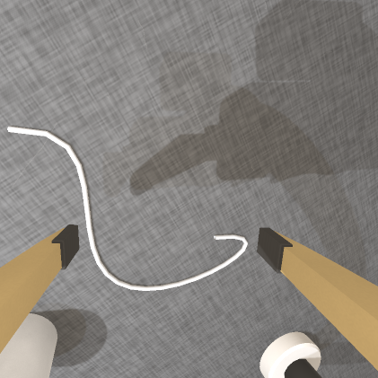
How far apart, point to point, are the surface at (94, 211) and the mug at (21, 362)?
My estimate is 5.2 in.
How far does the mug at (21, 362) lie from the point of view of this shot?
That's 5.9 in.
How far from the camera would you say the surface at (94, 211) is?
Maybe 7.2 in.
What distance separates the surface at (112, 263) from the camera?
Maybe 8.1 in.
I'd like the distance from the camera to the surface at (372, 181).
I'd say 12.6 in.
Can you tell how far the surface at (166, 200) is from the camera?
Approximately 8.3 in.
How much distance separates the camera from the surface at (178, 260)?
9.3 in from the camera.
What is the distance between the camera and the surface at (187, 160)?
8.2 in or so.
